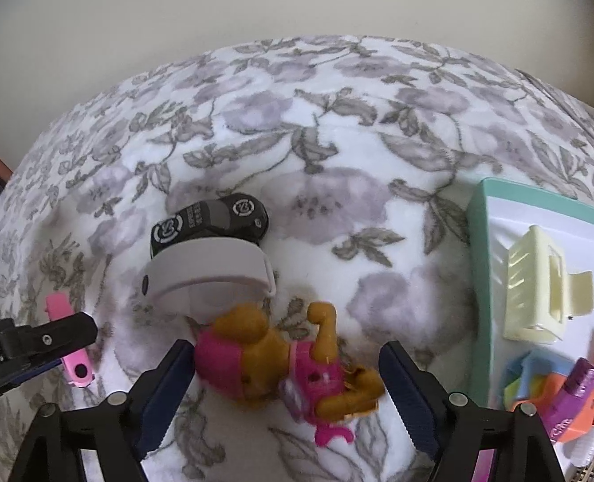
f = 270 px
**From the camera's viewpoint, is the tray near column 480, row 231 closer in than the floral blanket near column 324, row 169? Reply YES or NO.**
YES

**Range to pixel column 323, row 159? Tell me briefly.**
Looks like 17.6 cm.

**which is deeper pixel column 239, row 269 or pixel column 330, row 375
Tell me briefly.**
That's pixel column 239, row 269.

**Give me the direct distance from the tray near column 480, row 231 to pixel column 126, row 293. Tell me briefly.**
About 21.3 cm, straight-line.

